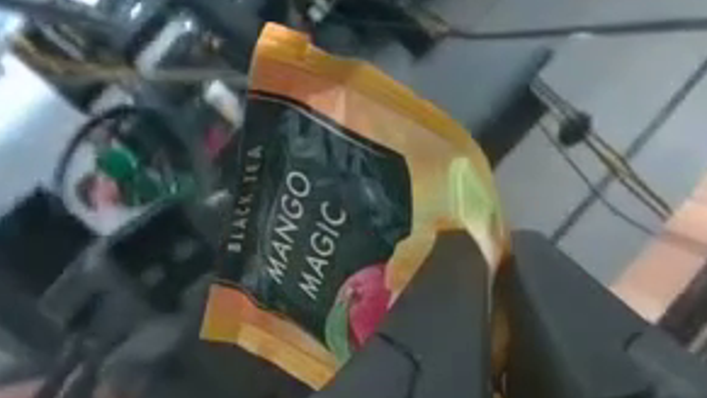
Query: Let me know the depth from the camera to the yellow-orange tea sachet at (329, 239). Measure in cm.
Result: approximately 13.0 cm
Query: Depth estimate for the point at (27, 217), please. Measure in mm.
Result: approximately 4933 mm
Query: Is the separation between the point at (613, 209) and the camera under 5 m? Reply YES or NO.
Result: YES
